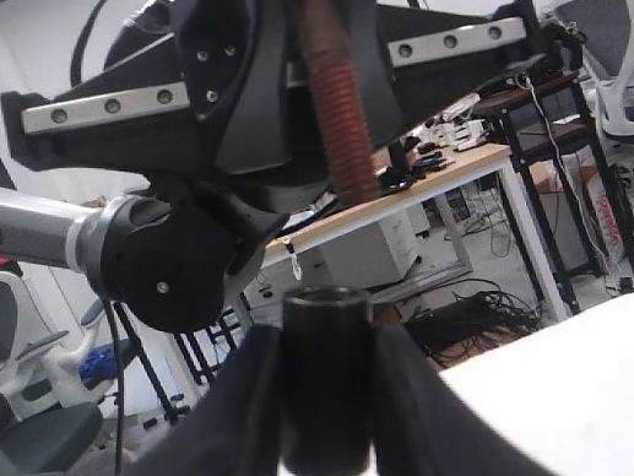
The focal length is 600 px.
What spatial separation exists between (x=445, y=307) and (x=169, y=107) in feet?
6.60

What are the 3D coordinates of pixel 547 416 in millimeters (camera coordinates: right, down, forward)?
(217, 167, 576)

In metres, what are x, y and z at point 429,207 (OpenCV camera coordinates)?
(0.654, -0.174, 3.460)

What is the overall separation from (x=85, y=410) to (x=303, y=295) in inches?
84.52

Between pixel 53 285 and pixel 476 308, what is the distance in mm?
1561

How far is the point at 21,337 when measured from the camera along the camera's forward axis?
2170 millimetres

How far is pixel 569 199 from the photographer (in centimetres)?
221.9

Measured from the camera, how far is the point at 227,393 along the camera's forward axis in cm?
9.1

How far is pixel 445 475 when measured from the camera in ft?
0.23

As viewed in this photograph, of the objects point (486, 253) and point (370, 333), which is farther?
point (486, 253)

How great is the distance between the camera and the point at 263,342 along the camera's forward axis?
0.355 ft

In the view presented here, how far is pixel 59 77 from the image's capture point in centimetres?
386.7

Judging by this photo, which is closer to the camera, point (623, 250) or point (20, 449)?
point (20, 449)

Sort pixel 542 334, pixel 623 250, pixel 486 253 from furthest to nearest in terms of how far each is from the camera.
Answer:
pixel 486 253 > pixel 623 250 > pixel 542 334

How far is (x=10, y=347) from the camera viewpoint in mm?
2172

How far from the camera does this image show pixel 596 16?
6.736ft

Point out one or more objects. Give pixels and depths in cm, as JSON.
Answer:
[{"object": "black sleeve", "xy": [324, 394], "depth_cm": 11.0}]

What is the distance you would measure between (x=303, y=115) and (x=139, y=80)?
0.169ft
